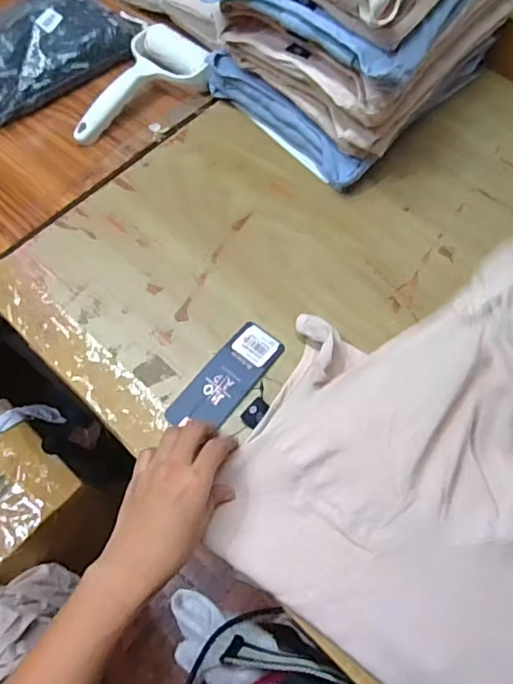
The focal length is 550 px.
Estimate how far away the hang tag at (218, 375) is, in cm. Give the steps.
Opposite edges: (256, 324), (169, 425)
Physical size ≈ 12.0 cm
Size in pixels = sqrt((256 - 169)^2 + (425 - 324)^2) = 133 px
Depth = focal length * physical size / size in pixels = 550 * 12.0 / 133 = 49.6 cm
